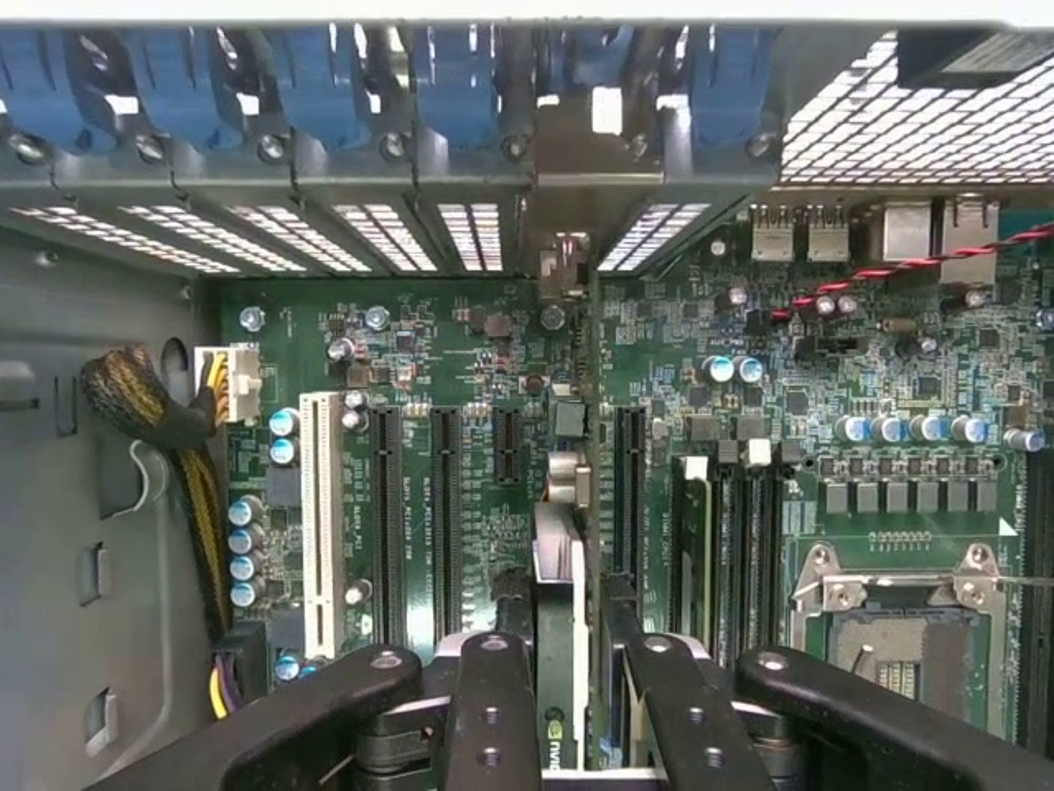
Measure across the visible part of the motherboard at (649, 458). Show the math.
Actual size ≈ 27.6 cm
Endpoints: (231, 427), (1026, 486)
Size in pixels = √((1026 - 231)² + (486 - 427)²) = 797 px
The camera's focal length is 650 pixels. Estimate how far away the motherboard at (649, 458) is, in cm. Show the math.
Distance = focal length × actual size / size in pixels = 650 × 27.6 / 797 = 22.5 cm
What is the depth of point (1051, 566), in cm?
22.3
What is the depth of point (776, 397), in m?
0.221
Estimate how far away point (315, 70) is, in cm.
9.2
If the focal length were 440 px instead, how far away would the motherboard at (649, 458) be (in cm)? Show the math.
Distance = focal length × actual size / size in pixels = 440 × 27.6 / 797 = 15.2 cm
